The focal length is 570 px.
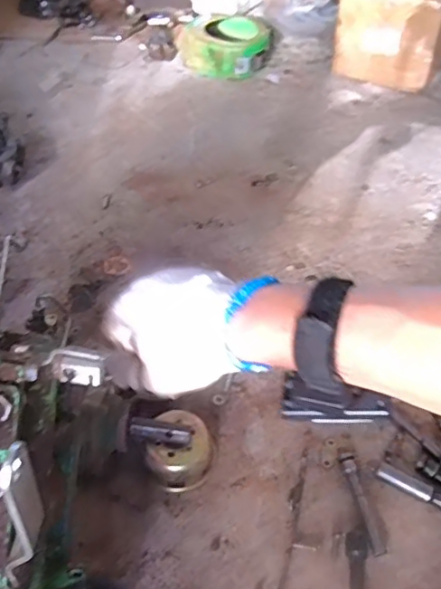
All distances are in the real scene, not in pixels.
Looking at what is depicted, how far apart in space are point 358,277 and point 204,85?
754mm

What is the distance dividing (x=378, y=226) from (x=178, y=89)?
66.1 centimetres

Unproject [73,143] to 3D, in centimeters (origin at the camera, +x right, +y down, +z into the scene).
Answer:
(-32.8, -33.5, 128.3)

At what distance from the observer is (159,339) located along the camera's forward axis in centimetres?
40.3

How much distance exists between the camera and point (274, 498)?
0.72 meters

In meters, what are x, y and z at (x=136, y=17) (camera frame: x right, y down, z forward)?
(-0.252, -0.823, 1.754)

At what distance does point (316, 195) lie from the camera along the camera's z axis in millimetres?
1200

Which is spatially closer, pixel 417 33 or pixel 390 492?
pixel 390 492

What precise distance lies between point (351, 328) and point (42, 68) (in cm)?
145.7

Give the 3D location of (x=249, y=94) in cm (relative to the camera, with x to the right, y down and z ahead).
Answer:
(7.4, -51.4, 152.1)

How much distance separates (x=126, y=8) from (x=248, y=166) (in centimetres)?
86.1

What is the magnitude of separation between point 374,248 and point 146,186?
18.54 inches

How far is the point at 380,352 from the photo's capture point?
0.31 metres

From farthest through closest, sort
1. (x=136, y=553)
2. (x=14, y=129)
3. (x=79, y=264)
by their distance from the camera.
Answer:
1. (x=14, y=129)
2. (x=79, y=264)
3. (x=136, y=553)

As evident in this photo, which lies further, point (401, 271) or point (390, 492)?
point (401, 271)

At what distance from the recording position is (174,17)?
1.76m

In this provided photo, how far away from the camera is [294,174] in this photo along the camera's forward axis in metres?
1.26

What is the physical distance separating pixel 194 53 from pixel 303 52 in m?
0.34

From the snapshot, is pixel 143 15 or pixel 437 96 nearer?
pixel 437 96

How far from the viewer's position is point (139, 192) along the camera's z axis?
117.3 cm

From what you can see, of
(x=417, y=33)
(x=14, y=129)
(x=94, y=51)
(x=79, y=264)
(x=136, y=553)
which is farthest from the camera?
(x=94, y=51)

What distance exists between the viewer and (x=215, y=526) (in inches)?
27.63

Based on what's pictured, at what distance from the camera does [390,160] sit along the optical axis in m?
1.34
